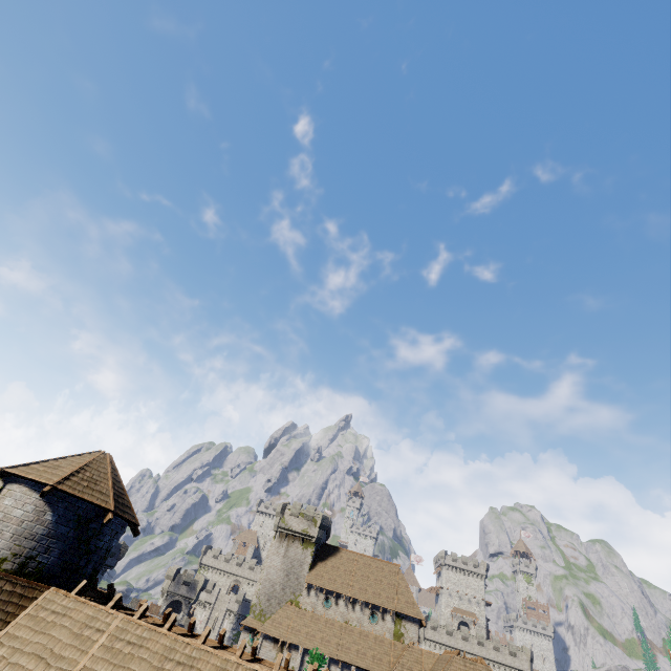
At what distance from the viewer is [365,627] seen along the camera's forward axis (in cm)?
4141

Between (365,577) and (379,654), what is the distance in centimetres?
856

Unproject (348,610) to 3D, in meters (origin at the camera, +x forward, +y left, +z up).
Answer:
(42.56, -1.66, -34.91)

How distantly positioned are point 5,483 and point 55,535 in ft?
10.2

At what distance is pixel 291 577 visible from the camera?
4522cm

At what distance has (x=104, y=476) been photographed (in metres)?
15.3

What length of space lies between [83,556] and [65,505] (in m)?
2.15

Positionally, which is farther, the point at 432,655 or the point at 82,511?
the point at 432,655

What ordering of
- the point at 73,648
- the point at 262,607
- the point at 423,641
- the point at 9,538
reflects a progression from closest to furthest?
the point at 73,648
the point at 9,538
the point at 262,607
the point at 423,641

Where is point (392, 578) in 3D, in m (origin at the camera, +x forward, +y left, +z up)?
(46.09, -7.85, -33.35)

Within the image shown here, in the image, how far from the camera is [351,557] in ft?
159

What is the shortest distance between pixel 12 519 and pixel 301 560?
139 ft

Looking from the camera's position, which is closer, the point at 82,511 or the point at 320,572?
the point at 82,511

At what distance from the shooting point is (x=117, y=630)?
1095 centimetres

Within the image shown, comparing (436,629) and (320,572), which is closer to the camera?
(320,572)

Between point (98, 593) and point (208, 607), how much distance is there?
69507 millimetres

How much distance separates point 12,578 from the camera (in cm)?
1151

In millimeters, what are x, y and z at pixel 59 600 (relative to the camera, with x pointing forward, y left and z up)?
(11617, 9566, -9167)

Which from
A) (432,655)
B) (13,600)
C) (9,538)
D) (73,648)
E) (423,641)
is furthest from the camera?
(423,641)

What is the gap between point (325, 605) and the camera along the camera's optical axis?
141ft

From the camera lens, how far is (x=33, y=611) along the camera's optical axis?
1120 cm

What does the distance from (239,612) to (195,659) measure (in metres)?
75.0

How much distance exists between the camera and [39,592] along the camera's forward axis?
463 inches
